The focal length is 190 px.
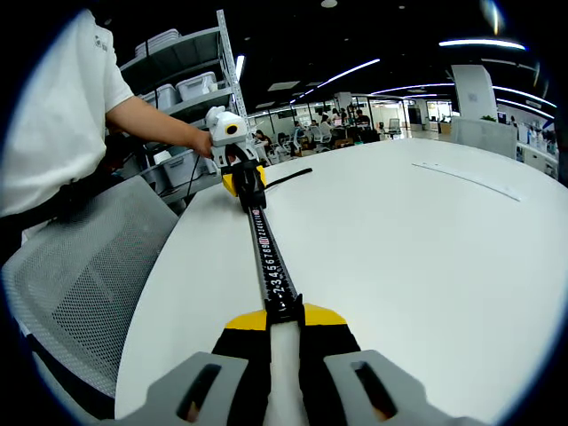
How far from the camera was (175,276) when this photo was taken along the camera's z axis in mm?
196

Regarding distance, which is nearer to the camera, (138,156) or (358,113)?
(138,156)

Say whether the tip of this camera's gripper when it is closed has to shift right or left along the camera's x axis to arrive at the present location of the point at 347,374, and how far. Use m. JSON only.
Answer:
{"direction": "right", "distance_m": 0.016}

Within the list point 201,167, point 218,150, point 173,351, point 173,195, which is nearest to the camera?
point 173,351

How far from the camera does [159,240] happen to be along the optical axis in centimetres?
31.9

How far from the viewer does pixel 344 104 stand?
4.966 meters

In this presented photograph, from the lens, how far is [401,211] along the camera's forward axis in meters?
0.212

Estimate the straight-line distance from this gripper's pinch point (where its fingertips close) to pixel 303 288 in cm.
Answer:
2.3

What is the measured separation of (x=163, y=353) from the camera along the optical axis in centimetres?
9.8

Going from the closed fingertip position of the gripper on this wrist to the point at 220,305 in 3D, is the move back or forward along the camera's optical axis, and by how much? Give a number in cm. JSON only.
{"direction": "forward", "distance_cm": 2.0}

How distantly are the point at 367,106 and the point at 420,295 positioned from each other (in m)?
6.569

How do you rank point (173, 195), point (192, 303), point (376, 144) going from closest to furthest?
point (192, 303) < point (376, 144) < point (173, 195)

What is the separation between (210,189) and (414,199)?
2.019 feet

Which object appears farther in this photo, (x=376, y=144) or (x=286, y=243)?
(x=376, y=144)

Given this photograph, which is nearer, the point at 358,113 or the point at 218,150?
the point at 218,150

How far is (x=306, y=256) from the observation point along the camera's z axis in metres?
0.183

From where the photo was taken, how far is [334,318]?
8.7 cm

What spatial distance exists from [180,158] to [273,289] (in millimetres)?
1422

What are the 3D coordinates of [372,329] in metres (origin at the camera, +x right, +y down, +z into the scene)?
(0.055, 0.071, 0.097)

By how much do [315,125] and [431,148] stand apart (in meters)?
5.208

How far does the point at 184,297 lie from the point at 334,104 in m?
6.478

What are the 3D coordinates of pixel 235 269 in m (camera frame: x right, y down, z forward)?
(-0.055, 0.053, 0.190)

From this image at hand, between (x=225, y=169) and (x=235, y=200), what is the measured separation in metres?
0.087

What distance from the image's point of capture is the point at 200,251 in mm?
239

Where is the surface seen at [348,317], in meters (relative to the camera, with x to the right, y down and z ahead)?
(0.042, 0.067, 0.111)

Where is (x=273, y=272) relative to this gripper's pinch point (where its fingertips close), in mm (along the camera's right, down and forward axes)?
(-15, -17, 29)

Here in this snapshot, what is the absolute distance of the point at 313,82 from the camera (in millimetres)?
4567
